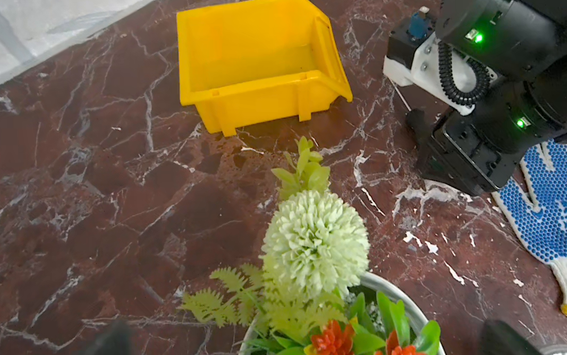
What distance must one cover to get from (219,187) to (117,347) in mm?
309

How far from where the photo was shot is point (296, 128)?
16.60 inches

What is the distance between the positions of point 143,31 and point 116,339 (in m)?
0.487

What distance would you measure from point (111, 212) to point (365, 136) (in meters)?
0.291

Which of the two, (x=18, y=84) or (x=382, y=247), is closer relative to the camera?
(x=382, y=247)

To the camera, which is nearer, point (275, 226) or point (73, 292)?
point (275, 226)

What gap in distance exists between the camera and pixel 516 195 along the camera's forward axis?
36.3 cm

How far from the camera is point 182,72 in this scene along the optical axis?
367 mm

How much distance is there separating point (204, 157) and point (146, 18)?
234 mm

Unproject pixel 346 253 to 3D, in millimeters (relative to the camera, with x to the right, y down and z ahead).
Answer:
(37, 39, 206)

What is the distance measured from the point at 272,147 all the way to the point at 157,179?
13.3cm

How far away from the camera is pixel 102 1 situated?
0.516m

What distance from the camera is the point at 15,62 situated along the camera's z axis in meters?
0.509

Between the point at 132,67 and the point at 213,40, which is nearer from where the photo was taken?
the point at 213,40

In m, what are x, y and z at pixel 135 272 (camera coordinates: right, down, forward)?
(-0.145, 0.086, 0.375)

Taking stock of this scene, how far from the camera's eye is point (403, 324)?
194 millimetres

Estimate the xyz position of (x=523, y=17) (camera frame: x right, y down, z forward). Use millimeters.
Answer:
(131, -82, 179)

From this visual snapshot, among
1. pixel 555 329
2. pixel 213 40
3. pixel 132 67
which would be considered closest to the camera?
pixel 555 329

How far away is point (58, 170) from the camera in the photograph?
425mm

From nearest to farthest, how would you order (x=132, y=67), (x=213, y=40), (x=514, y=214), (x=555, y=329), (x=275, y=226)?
(x=275, y=226)
(x=555, y=329)
(x=514, y=214)
(x=213, y=40)
(x=132, y=67)

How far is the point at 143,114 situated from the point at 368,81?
282mm

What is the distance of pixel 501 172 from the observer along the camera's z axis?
276mm

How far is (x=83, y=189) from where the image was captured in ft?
1.360
